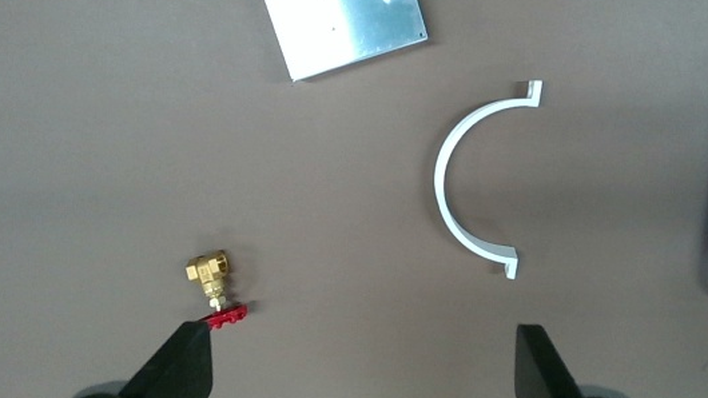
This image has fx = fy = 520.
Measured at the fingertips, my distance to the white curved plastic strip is 0.381 meters.
